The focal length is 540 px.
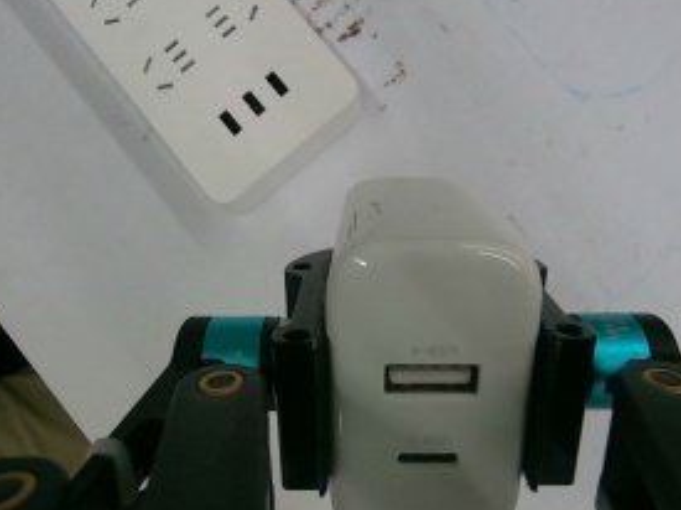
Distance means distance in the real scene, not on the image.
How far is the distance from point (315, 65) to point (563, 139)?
0.13 meters

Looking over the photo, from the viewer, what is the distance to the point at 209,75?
251 mm

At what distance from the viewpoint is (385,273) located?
73 millimetres

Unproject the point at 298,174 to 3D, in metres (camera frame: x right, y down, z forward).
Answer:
(-0.021, -0.041, 0.274)

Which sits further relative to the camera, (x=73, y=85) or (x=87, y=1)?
(x=73, y=85)

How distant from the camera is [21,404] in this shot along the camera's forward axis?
0.42 metres

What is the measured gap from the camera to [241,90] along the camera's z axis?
249mm

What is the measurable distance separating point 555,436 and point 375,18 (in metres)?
0.25

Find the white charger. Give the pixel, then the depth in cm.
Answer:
(434,399), 7.9 cm

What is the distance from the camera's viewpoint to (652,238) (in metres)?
0.26

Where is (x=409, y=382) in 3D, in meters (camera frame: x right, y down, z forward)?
(0.010, 0.019, 0.079)

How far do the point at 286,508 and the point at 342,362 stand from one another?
21.8cm

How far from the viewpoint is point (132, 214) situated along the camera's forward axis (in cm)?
28.0

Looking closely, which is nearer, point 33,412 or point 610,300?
point 610,300

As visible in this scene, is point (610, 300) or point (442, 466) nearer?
point (442, 466)

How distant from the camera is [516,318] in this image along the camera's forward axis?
75 millimetres

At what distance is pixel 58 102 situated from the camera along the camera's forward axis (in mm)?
287

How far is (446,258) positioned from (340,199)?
0.662 ft
